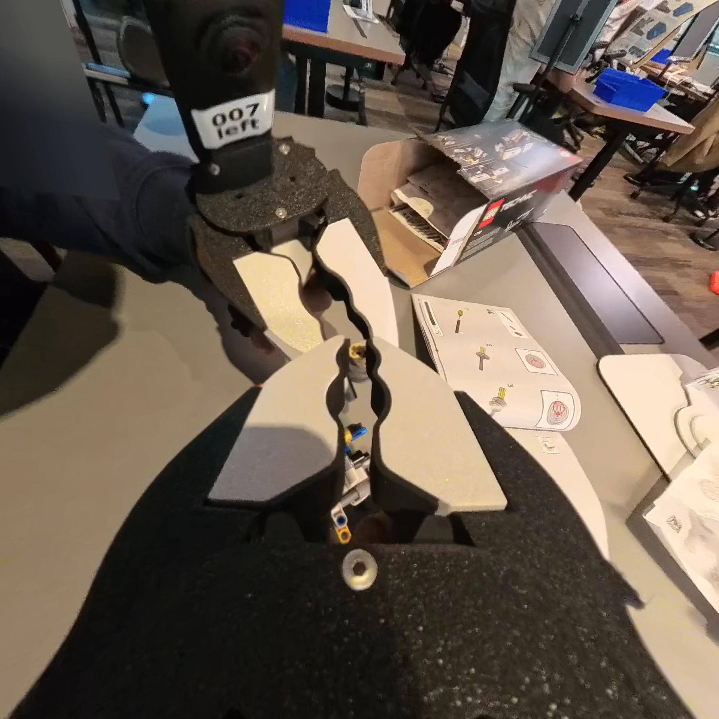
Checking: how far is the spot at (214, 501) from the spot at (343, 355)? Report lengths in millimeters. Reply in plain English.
The distance from the spot at (214, 501) to the spot at (343, 355) is 69 millimeters.
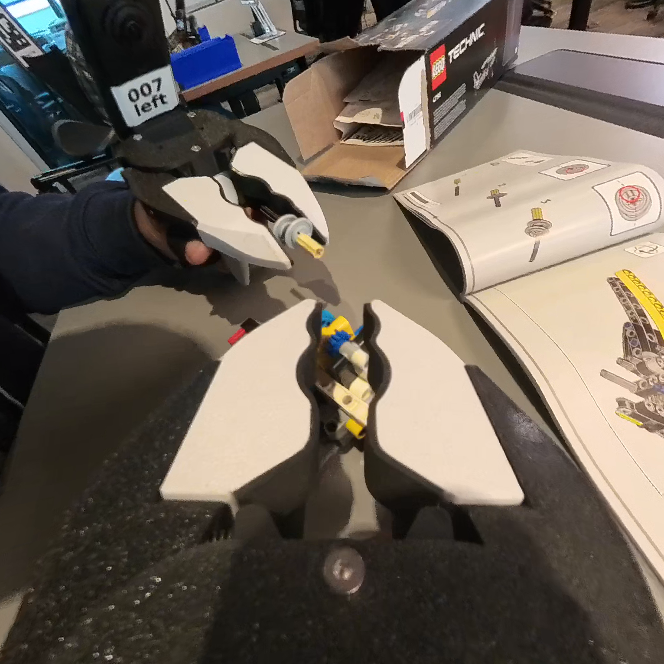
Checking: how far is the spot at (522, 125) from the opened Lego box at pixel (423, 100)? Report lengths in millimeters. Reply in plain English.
The distance from the spot at (522, 125) to the opened Lego box at pixel (423, 100) is 118 millimeters.
